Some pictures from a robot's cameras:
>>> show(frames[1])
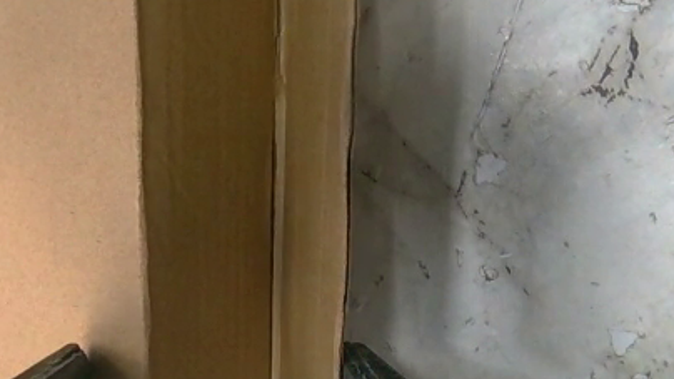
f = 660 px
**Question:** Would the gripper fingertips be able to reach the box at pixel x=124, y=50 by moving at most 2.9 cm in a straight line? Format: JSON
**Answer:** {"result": false}

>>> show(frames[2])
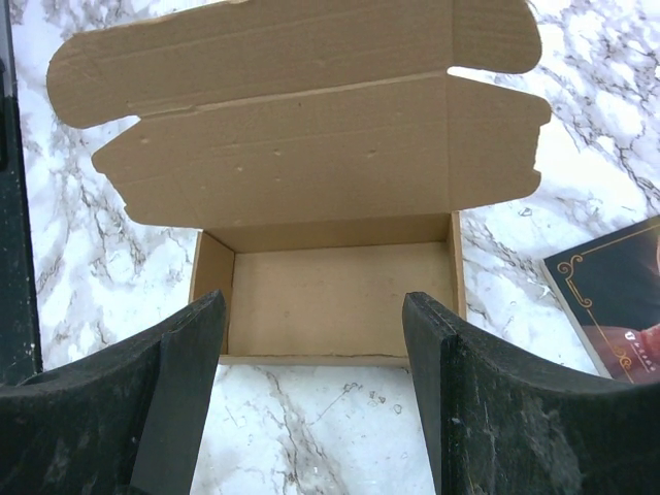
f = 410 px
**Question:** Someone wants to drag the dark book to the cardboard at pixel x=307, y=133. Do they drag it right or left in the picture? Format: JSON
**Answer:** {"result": "left"}

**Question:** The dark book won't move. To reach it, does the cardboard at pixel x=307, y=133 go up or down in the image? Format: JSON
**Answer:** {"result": "down"}

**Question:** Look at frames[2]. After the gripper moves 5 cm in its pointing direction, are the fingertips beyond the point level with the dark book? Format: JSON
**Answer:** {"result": false}

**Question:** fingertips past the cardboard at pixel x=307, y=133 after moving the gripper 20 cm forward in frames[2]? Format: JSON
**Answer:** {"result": true}

